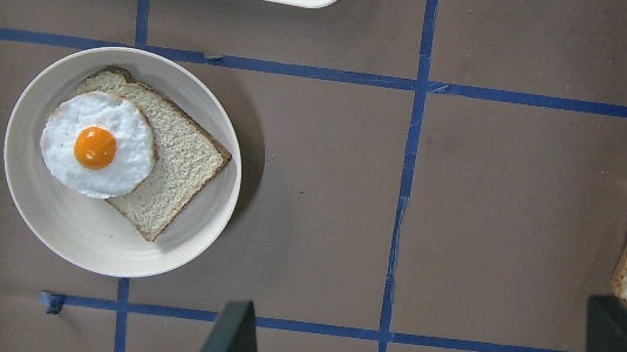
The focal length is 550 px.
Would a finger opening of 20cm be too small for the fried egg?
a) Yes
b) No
b)
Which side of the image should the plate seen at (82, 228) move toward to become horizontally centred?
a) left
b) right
b)
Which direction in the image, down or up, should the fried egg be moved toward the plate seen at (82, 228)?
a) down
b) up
a)
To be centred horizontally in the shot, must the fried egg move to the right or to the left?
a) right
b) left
a)
